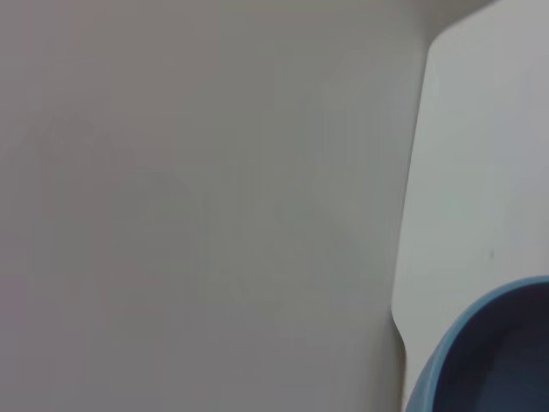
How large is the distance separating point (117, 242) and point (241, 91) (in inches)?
6.70

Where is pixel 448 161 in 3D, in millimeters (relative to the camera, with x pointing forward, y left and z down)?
(543, -185, -48)

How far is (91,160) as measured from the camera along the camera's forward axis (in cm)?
32.9

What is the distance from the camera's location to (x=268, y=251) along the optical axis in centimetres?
41.4

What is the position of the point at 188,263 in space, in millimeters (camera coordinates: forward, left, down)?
(361, 56, 38)

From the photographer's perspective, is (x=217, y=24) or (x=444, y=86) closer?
(x=217, y=24)

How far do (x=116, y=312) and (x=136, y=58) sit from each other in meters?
0.172

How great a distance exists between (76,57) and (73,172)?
7.4 cm

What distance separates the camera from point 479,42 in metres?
0.610

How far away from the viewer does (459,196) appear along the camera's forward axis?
0.506m

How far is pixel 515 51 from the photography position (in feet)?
1.817

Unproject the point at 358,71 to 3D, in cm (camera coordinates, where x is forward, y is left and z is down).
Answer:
(55.4, -9.4, -14.4)

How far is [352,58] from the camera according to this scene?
21.75 inches

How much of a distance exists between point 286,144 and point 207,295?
159 millimetres

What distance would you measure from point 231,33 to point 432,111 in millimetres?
284

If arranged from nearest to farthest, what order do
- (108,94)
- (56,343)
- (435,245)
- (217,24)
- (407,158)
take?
(56,343)
(108,94)
(217,24)
(435,245)
(407,158)

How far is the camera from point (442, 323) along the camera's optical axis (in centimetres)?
44.7

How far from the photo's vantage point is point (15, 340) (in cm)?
27.8

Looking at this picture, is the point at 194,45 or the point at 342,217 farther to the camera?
the point at 342,217

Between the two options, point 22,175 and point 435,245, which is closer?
point 22,175

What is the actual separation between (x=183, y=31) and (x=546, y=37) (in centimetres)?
37.0

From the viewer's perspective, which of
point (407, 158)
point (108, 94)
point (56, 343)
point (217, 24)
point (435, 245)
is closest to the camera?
point (56, 343)

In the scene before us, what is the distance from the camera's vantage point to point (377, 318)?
1.576 ft
